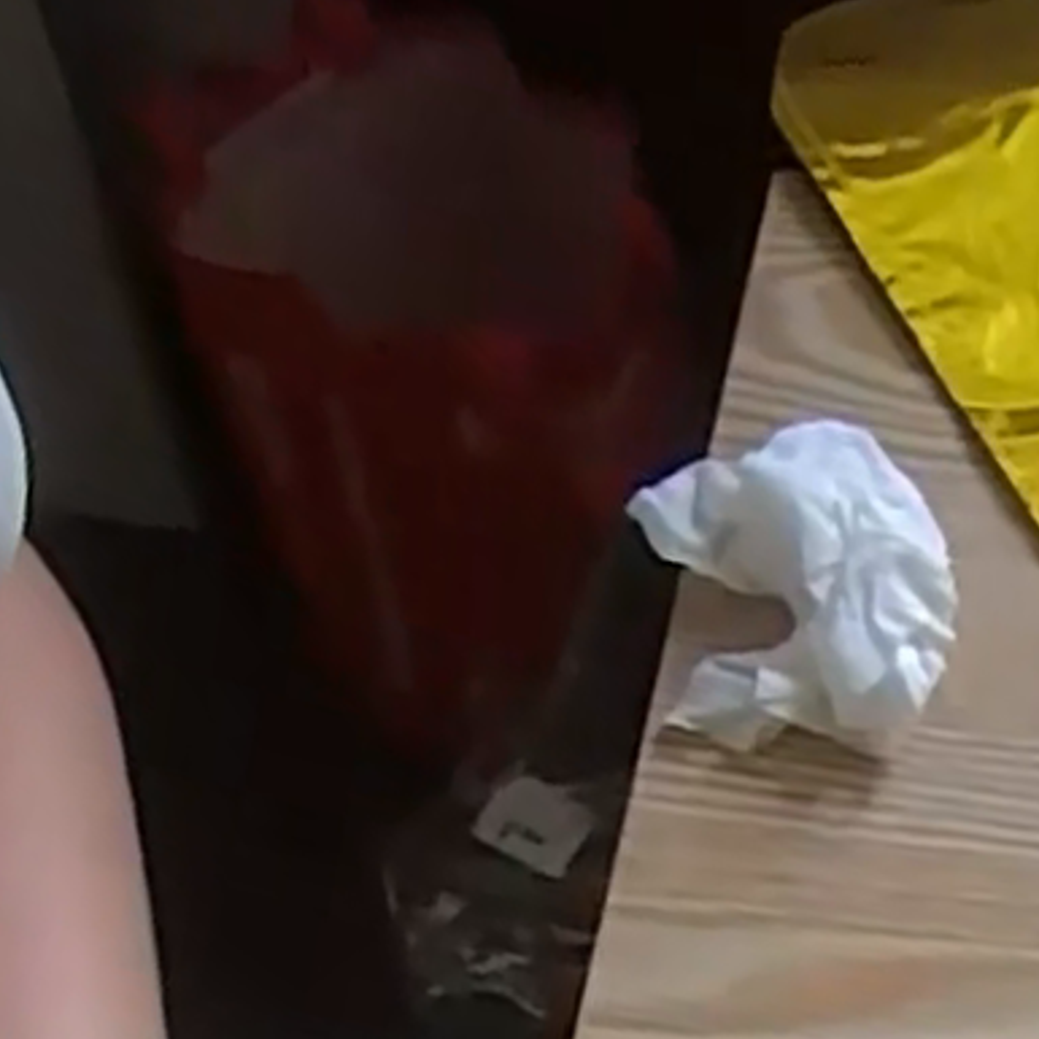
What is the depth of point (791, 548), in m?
0.39
